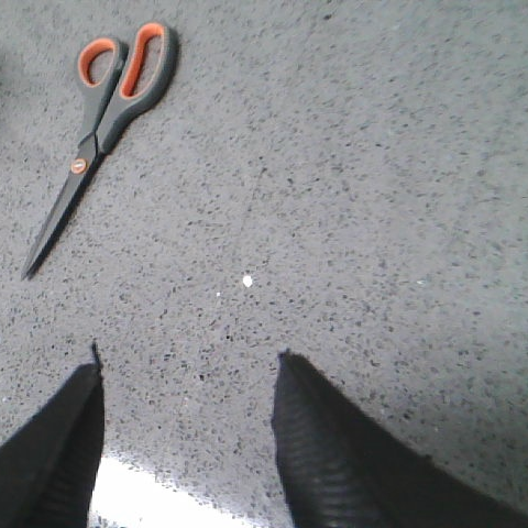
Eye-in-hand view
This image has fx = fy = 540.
Input: How far laterally do the gripper fingers have to travel to be aligned with the scissors in mm? Roughly is fine.
Output: left 49 millimetres
Input: Robot self-check: advance 540 millimetres in gripper direction; still short of the scissors? (yes/no)
Output: no
Input: Which way, up or down in the wrist camera picture, should the jaws move so they point straight at the scissors?
Output: up
